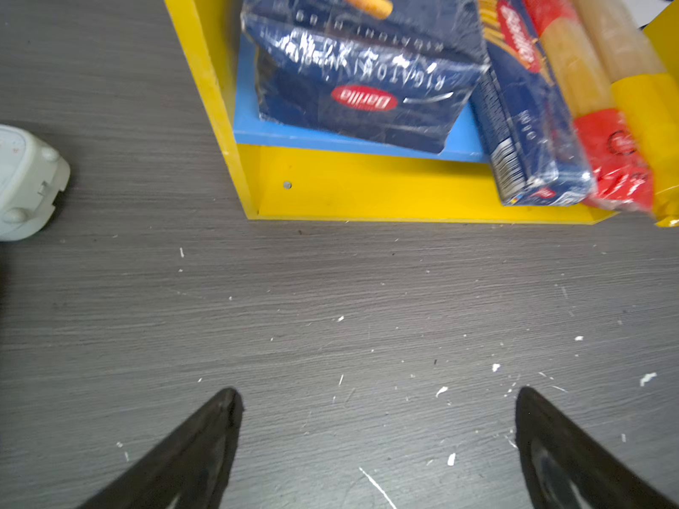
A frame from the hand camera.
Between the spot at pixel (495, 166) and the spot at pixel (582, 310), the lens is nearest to the spot at pixel (495, 166).
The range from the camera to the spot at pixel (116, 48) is 37 cm.
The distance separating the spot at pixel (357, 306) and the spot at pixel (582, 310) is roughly 32 cm.
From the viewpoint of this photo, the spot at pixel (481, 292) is 35 cm away.
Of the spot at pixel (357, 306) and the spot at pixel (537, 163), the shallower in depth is the spot at pixel (537, 163).
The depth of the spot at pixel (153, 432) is 27 cm.
